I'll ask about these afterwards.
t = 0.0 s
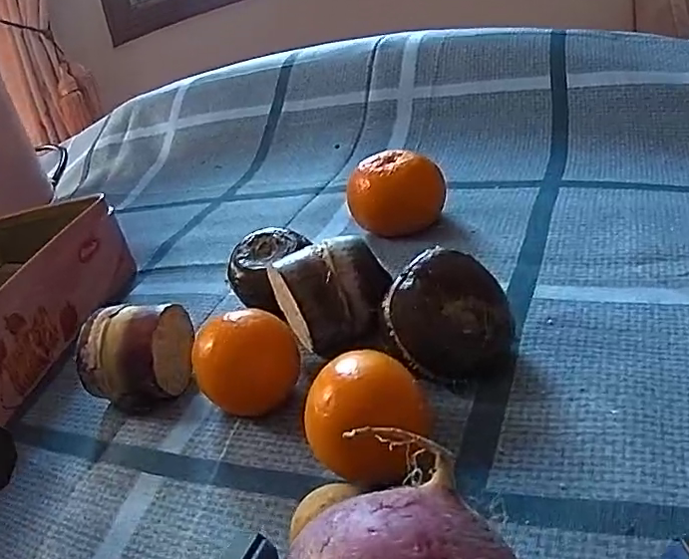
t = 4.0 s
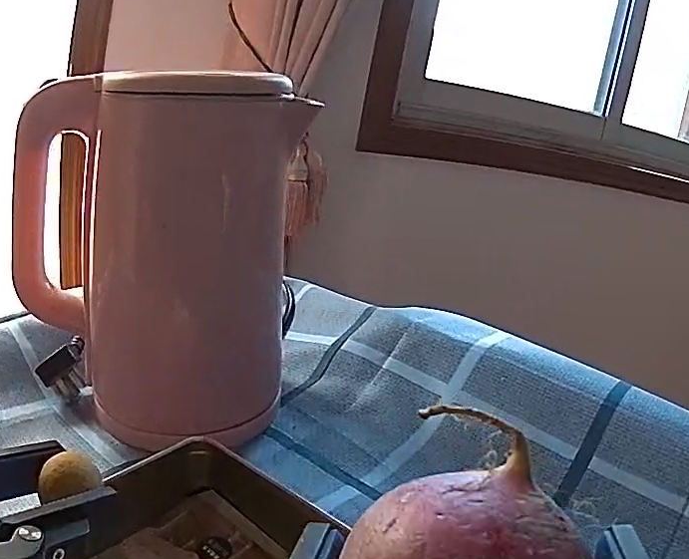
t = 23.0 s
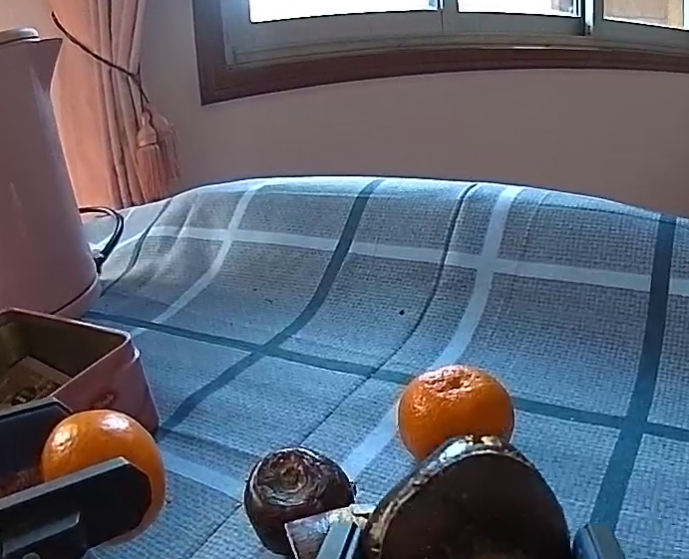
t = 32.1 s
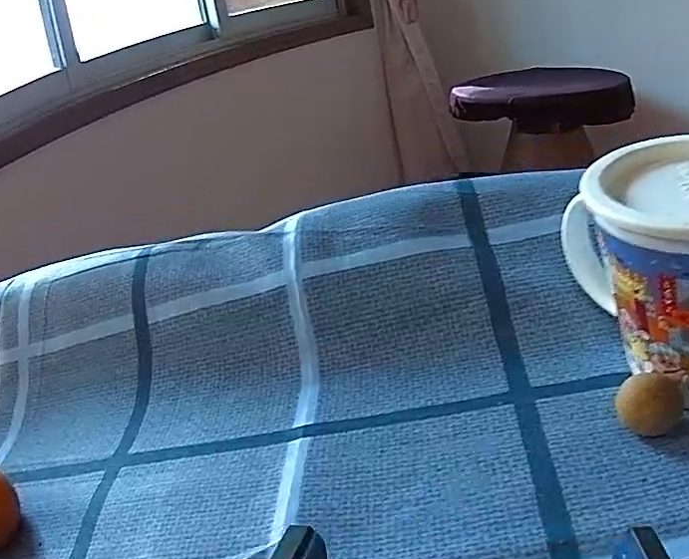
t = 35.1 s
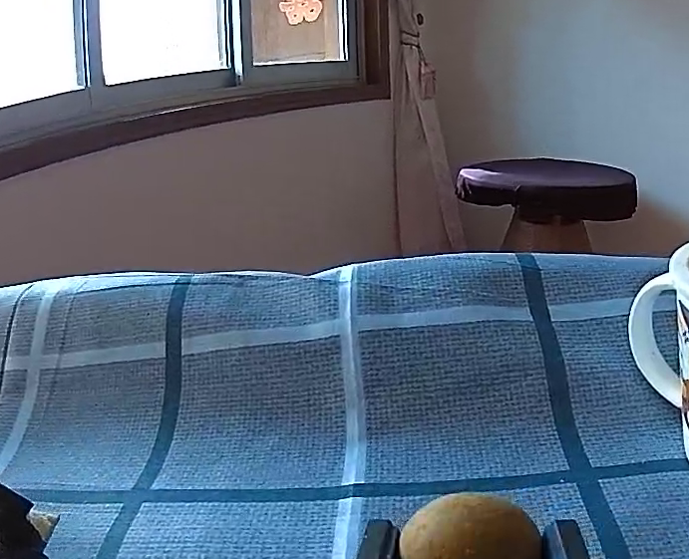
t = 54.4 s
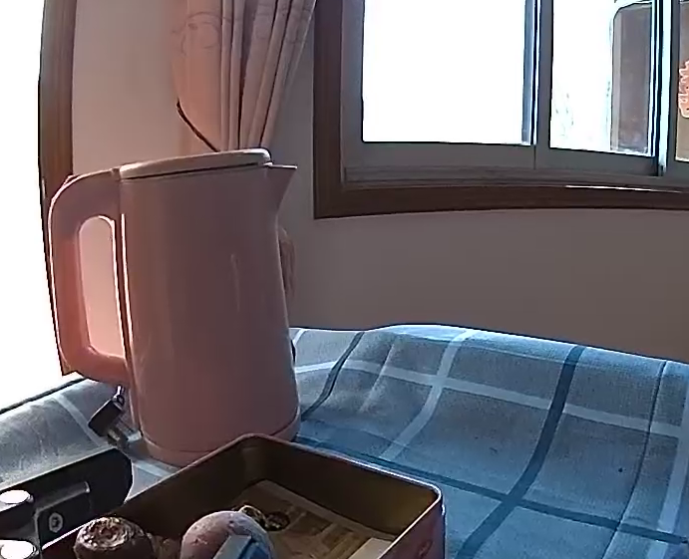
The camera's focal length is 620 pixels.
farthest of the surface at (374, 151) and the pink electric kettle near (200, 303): surface at (374, 151)
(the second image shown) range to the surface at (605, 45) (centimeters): 133
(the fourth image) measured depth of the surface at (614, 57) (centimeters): 207
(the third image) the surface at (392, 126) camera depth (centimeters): 139
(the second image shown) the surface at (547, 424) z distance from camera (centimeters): 38
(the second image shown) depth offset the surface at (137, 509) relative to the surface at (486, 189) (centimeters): -97
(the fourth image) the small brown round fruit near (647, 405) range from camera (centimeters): 22
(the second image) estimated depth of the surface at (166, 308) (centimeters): 36
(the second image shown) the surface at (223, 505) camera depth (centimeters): 32
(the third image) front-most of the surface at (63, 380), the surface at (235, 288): surface at (63, 380)
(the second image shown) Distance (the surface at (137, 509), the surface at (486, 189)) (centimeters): 109
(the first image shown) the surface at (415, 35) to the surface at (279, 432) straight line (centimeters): 34
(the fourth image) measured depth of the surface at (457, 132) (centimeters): 239
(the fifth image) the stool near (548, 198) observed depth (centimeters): 182
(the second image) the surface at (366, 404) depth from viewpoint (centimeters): 43
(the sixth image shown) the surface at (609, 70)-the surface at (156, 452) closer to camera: surface at (156, 452)
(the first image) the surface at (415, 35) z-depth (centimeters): 43
